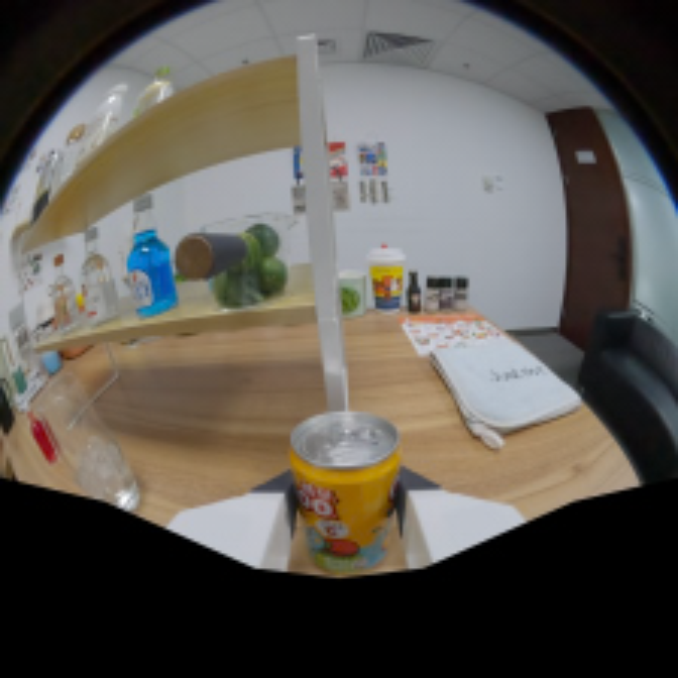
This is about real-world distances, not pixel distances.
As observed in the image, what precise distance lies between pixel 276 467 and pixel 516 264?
7.962 feet

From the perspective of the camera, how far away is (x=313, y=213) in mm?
122

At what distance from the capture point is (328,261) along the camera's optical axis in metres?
0.132

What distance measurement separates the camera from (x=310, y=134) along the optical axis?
10.3 centimetres

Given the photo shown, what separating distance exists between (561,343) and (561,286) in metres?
0.597

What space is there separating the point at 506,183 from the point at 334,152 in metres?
1.451

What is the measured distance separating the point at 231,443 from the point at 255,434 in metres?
0.030

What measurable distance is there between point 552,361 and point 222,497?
2332 mm

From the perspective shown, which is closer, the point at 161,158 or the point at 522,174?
the point at 161,158

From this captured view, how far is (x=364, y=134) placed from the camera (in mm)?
1495

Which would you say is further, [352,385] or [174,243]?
[174,243]

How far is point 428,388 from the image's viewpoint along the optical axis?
33.0cm

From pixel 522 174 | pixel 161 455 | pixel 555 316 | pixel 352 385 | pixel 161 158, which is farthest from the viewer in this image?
pixel 555 316

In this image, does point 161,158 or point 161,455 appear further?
point 161,455

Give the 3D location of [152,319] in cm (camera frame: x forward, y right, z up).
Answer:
(15.9, -13.7, 1.6)

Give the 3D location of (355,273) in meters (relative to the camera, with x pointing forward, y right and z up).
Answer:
(0.592, 0.038, 0.153)

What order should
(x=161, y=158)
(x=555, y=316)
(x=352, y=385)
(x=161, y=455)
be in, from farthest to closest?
(x=555, y=316) > (x=352, y=385) > (x=161, y=455) > (x=161, y=158)

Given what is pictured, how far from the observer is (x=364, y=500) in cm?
9.0

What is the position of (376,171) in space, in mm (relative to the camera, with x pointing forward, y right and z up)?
(1617, 272, 1232)

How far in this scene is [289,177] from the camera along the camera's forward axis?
1633mm

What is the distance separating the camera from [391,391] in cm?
33.2

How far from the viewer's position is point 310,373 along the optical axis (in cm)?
38.9

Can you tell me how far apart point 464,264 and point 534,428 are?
1.967m
